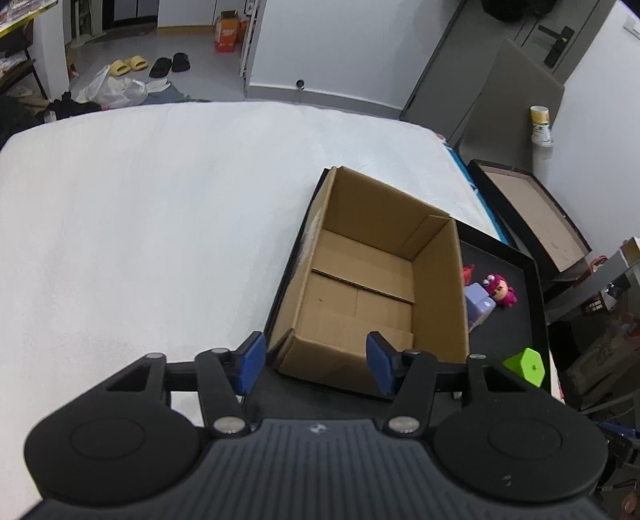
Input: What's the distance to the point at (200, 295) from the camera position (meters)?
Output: 0.287 meters
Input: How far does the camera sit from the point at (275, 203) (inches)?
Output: 14.9 inches
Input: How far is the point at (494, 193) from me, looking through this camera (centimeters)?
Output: 57.0 centimeters
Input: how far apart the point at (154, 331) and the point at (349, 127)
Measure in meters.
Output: 0.484 meters
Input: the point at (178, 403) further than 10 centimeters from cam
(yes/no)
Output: yes
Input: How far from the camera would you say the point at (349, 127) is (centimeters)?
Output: 53.0 centimeters
